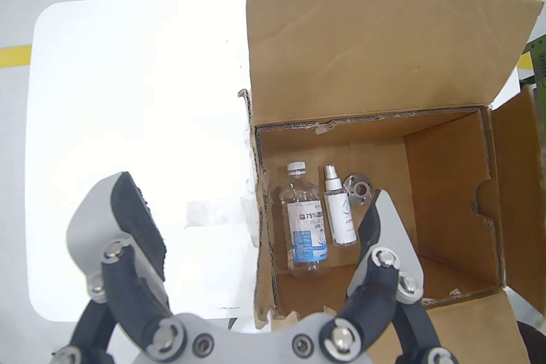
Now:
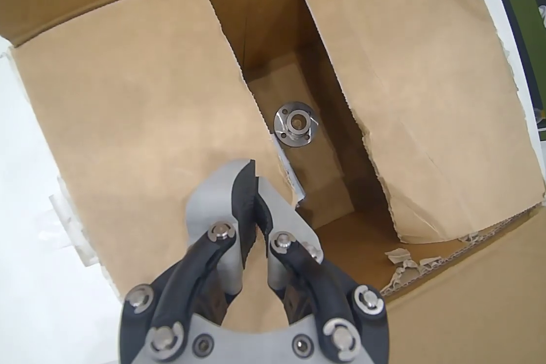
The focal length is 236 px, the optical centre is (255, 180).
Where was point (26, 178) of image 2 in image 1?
[163, 176]
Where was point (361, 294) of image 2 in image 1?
on the gripper
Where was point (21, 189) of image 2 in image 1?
[158, 183]
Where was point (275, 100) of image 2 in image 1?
[343, 168]
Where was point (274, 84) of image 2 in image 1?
[345, 157]
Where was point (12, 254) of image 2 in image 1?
hidden
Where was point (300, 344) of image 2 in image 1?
on the gripper
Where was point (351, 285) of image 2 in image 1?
on the gripper
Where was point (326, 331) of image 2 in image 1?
on the gripper
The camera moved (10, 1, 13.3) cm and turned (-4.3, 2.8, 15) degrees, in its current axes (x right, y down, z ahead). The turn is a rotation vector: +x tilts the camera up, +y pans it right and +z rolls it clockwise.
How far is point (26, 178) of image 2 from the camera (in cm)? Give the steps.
Same point in image 1: (163, 176)
Lens distortion: too large to triangulate
Estimated depth ≈ 27.2 cm
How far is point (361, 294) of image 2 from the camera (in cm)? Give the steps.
Same point in image 1: it moves with the camera, so can't triangulate
Estimated depth ≈ 7.2 cm
